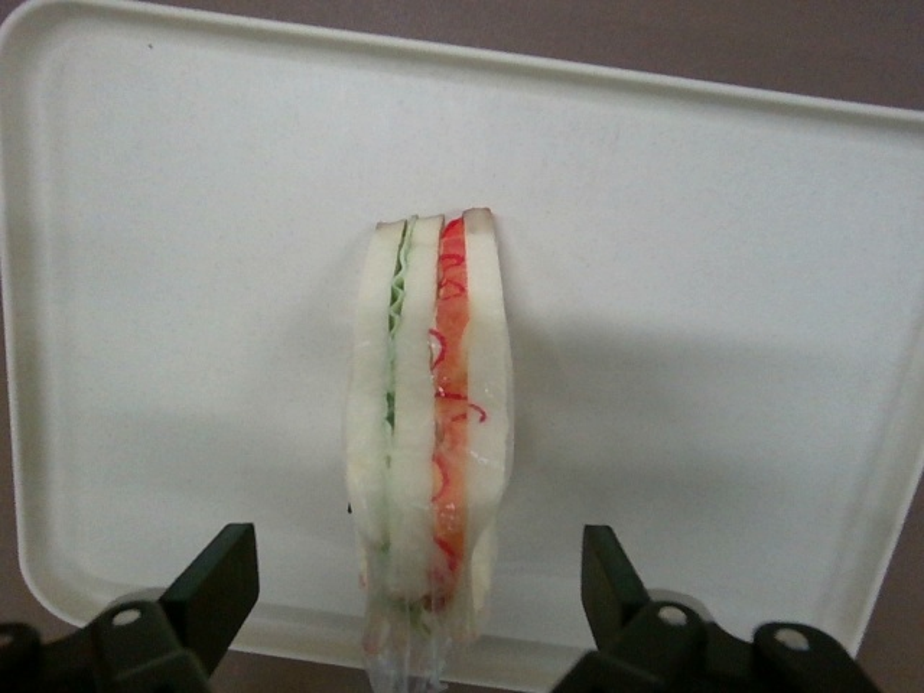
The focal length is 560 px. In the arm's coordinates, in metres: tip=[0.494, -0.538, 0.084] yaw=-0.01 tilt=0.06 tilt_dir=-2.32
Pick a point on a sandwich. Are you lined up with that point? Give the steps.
Sandwich: pixel (429, 433)
Spot straight below the gripper: (424, 533)
Gap right in the image: about 0.002 m
Gap up in the image: about 0.028 m
Image right, in the arm's axes = (cos(yaw), sin(yaw)) = (cos(-0.01), sin(-0.01)) = (1.000, -0.010)
Image up, in the arm's axes = (-sin(yaw), cos(yaw)) = (0.010, 1.000)
Move = gap right * image right + gap up * image up = 0.002 * (1.000, -0.010) + 0.028 * (0.010, 1.000) = (0.002, 0.028) m
Target = tip + move = (0.494, -0.538) + (0.002, 0.028) = (0.496, -0.510) m
Distance to move = sqrt(0.002^2 + 0.028^2) = 0.028 m
Lined up (within 0.02 m)? 0.028 >= 0.02, so no
